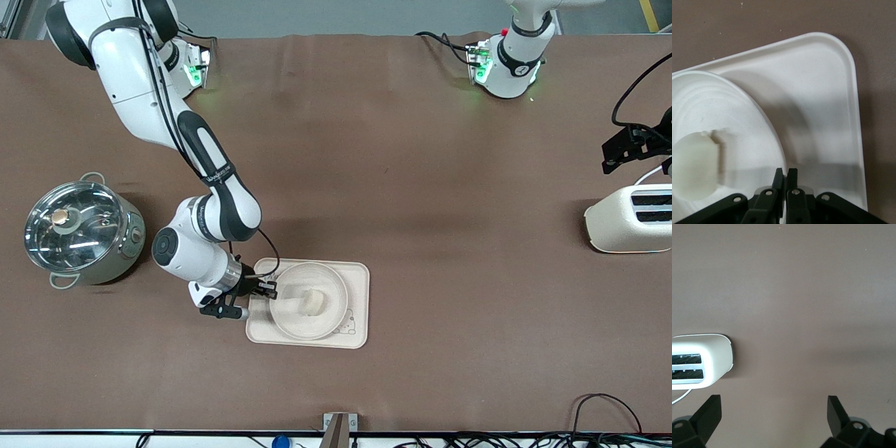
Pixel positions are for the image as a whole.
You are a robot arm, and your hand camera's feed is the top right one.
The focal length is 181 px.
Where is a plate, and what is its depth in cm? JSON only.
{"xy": [737, 116], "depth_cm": 18.4}
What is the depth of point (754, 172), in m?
0.187
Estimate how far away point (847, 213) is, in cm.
9.5
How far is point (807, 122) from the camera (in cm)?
16.3
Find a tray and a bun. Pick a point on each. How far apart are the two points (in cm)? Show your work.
Tray: pixel (830, 93), depth: about 15.1 cm
Bun: pixel (693, 165), depth: about 17.8 cm
Offset in the image plane: about 14.9 cm
Depth offset = 17.8 - 15.1 = 2.7 cm
Distance = sqrt(offset in the image plane^2 + depth offset^2) = sqrt(14.9^2 + 2.7^2) = 15.1 cm
